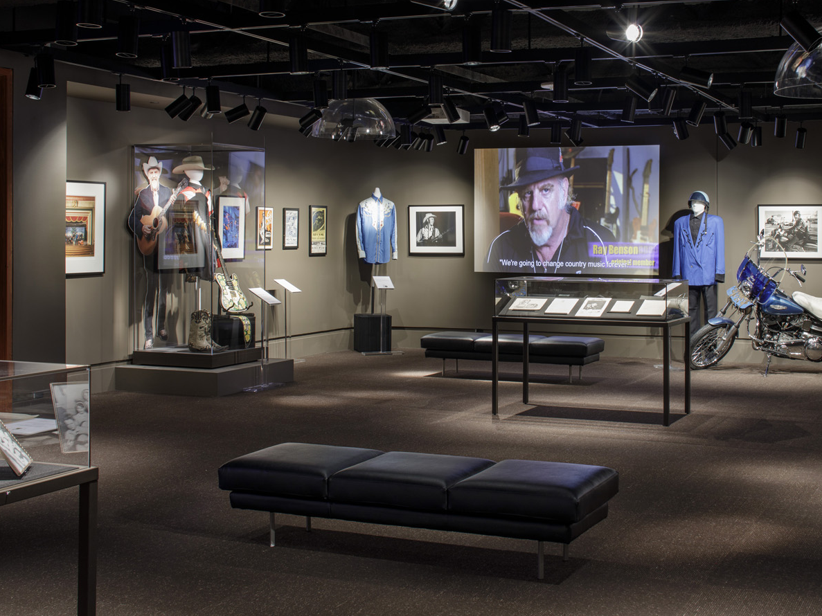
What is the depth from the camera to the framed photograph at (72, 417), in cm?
306.8
